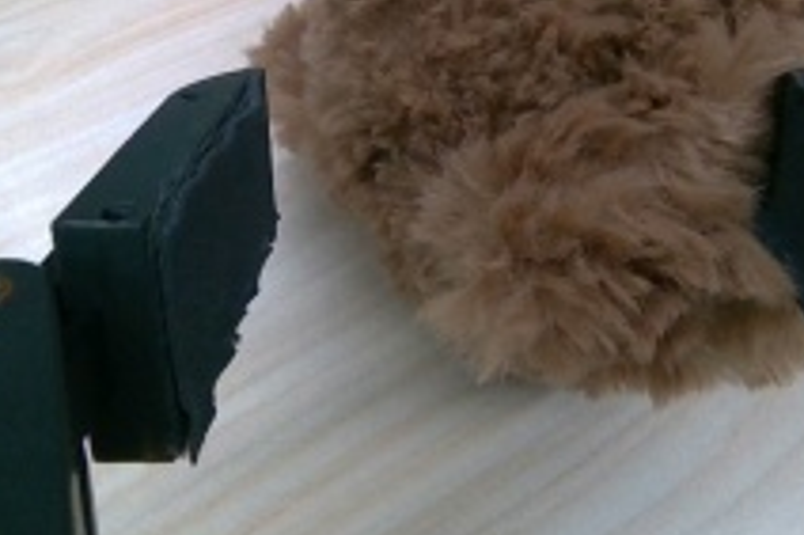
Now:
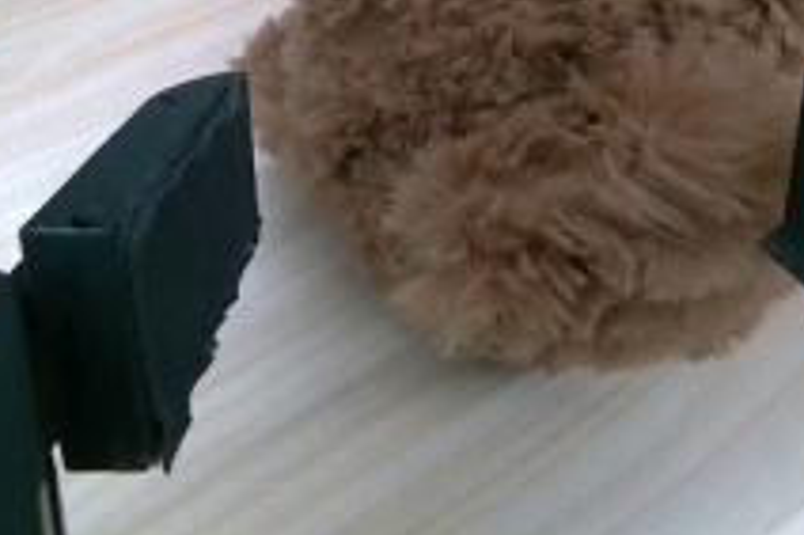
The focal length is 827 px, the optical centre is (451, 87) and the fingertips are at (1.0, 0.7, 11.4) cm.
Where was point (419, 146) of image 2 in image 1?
[451, 148]
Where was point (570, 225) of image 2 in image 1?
[635, 223]
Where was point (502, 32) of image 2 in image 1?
[546, 24]
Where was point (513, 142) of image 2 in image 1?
[565, 133]
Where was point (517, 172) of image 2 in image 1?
[568, 168]
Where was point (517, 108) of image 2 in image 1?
[566, 101]
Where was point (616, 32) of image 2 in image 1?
[677, 25]
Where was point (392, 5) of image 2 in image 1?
out of view
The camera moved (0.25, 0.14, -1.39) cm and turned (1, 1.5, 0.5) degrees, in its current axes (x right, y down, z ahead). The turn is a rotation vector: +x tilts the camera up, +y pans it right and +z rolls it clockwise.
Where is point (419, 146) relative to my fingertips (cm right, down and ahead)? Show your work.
Same point in image 1: (451, 148)
Lens distortion: small
With the camera's turn undone = (451, 148) rotated by (-1, -1.5, -0.5) degrees = (430, 163)
Shift in y = 163 - 146 = 17 px
Pixels from centre = 163 - 87 = 76 px
Depth = (focal length × move down - pixels from centre × move ahead) / shift = (827 × 0.14 - 76 × (-1.39)) / 17 = (115.78 - (-105.64)) / 17 = 221.42 / 17 = 13.0 cm
Right of the camera = (x - centre x) × depth / focal length = (419 - 451) × 13.0 / 827 = -0.5 cm
Down from the camera = (y - centre y) × depth / focal length = (146 - 87) × 13.0 / 827 = 0.9 cm
Offset = (right, down, depth) - fingertips = (-0.5, 0.9, 13.0) - (1.0, 0.7, 11.4) = (-1.5, 0.2, 1.6) cm
Between the fingers? no
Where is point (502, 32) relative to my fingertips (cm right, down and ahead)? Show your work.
Same point in image 1: (546, 24)
Lens distortion: small
With the camera's turn undone = (546, 24) rotated by (-1, -1.5, -0.5) degrees = (524, 38)
Shift in x = 524 - 502 = 22 px
Pixels from centre = 524 - 451 = 73 px
Depth = (focal length × move right - pixels from centre × move ahead) / shift = (827 × 0.25 - 73 × (-1.39)) / 22 = (206.75 - (-101.47)) / 22 = 308.22 / 22 = 14.0 cm
Right of the camera = (x - centre x) × depth / focal length = (502 - 451) × 14.0 / 827 = 0.9 cm
Down from the camera = (y - centre y) × depth / focal length = (32 - 87) × 14.0 / 827 = -0.9 cm
Offset = (right, down, depth) - fingertips = (0.9, -0.9, 14.0) - (1.0, 0.7, 11.4) = (-0.1, -1.6, 2.6) cm
Between the fingers? no
